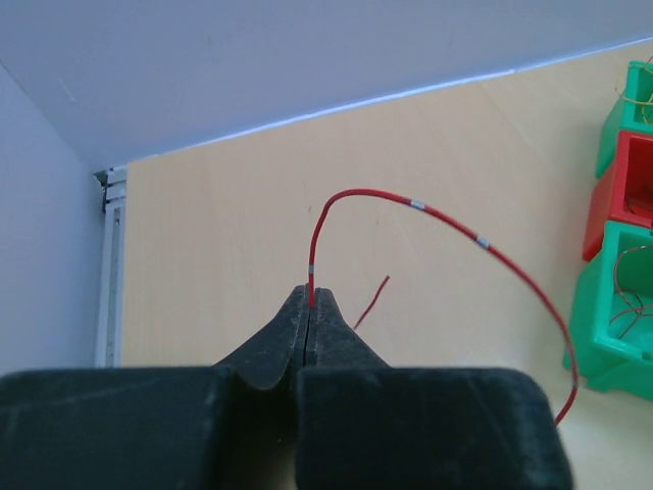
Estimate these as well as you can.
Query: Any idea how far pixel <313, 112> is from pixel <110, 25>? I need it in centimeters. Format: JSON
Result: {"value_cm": 25.5}
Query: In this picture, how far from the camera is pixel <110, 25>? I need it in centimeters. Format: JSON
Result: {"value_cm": 40.4}
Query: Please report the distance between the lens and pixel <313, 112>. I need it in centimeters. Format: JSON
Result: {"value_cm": 55.4}
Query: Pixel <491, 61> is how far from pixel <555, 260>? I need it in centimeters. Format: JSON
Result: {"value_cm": 32.2}
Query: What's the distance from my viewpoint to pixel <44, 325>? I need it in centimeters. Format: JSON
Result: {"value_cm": 37.0}
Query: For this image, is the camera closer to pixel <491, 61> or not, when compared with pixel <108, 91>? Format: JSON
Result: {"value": false}
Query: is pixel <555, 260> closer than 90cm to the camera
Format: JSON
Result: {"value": true}
